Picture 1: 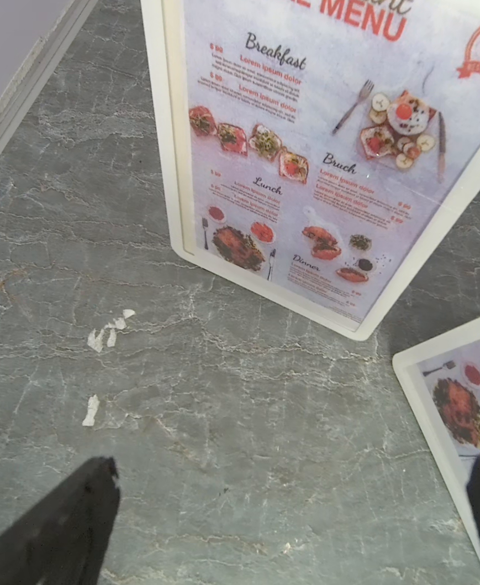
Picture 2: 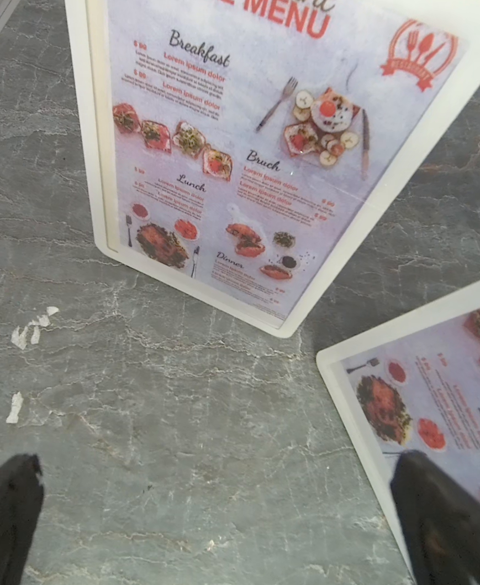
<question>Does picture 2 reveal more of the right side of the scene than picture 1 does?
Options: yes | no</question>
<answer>yes</answer>
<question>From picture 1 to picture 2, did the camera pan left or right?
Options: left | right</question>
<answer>right</answer>
